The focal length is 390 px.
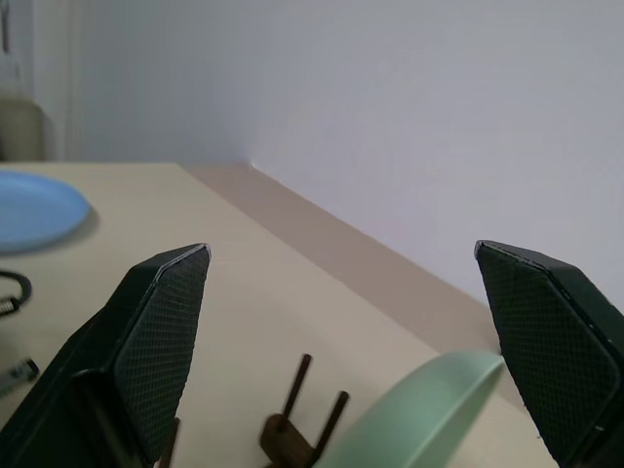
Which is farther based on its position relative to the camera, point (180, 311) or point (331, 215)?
point (331, 215)

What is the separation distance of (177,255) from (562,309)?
77 millimetres

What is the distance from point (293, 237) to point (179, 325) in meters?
0.571

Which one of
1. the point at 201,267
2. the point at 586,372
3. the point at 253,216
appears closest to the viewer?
the point at 586,372

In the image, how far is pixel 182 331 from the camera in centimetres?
8.3

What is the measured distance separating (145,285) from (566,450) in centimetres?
8.0

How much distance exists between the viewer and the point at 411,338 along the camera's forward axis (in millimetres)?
474

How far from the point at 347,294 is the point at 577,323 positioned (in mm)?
471

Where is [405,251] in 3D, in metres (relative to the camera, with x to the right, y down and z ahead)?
(0.179, 0.031, 0.703)

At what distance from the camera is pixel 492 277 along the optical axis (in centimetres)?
9.3

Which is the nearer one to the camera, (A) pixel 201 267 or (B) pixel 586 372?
(B) pixel 586 372

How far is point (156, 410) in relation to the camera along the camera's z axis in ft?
0.228

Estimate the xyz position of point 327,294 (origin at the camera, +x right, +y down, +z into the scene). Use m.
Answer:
(0.027, 0.081, 0.516)

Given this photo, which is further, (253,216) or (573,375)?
(253,216)

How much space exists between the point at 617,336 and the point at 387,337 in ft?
1.381

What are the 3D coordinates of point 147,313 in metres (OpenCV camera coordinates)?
(-0.027, 0.014, 0.066)

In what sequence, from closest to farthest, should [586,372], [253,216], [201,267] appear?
[586,372]
[201,267]
[253,216]

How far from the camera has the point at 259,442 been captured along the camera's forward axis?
0.299 meters

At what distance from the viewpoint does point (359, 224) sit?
75.0 centimetres

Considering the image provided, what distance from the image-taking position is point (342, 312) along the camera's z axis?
488mm

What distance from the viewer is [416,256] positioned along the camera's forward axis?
69.2cm

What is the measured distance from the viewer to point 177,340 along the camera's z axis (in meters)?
0.079
